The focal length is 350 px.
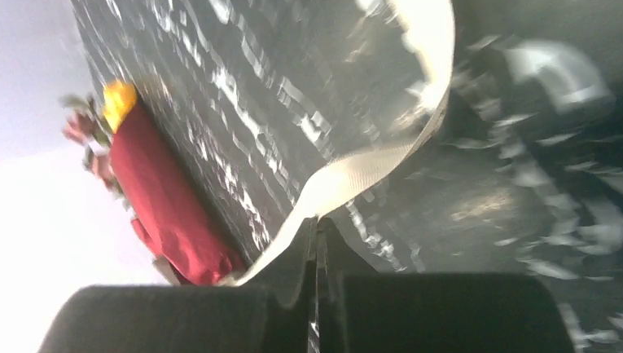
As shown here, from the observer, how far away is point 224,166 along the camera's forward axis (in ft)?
1.099

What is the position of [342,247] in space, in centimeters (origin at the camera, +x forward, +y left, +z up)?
(10.2, -0.9, -2.1)

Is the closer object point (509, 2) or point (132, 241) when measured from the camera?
point (509, 2)

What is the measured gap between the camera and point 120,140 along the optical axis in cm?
42.0

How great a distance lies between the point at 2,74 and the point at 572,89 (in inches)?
35.11

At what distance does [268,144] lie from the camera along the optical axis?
0.245m

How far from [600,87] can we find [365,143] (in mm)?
95

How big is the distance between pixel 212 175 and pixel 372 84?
262 millimetres

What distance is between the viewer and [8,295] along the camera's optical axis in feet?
2.589

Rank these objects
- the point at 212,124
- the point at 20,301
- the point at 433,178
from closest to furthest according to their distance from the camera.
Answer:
the point at 433,178
the point at 212,124
the point at 20,301

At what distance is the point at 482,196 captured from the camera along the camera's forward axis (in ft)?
0.428

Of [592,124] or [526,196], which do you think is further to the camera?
[526,196]

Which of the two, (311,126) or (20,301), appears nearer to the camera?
(311,126)

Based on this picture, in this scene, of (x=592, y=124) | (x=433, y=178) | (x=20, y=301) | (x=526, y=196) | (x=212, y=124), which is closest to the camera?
(x=592, y=124)

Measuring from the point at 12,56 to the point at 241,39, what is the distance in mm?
681

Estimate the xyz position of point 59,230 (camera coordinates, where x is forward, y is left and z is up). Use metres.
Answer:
(0.861, 0.605, -0.129)

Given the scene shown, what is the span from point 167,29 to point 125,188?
0.223 metres

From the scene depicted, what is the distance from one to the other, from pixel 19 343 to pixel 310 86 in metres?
0.952

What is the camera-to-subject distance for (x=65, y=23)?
644 mm

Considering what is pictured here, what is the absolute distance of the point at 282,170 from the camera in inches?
9.72

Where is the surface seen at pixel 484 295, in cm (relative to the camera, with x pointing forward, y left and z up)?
(3.2, -1.6, -1.1)

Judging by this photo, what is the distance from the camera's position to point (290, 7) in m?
0.168

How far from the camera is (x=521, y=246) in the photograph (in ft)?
0.415
